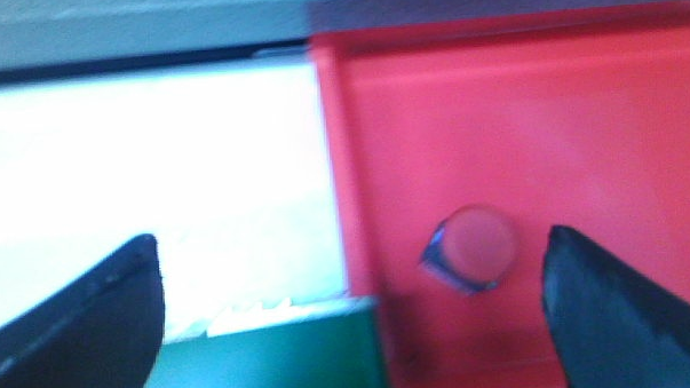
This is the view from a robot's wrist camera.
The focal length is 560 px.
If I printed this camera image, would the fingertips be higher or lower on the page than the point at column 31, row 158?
In the camera image, the fingertips appear lower than the point at column 31, row 158.
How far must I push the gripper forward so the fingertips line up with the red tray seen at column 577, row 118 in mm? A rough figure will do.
It's 260 mm.
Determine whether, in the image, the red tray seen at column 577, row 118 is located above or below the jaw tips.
The red tray seen at column 577, row 118 appears above the jaw tips in the image.
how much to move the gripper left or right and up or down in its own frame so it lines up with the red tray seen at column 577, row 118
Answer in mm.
It's 147 mm to the right and 62 mm down.
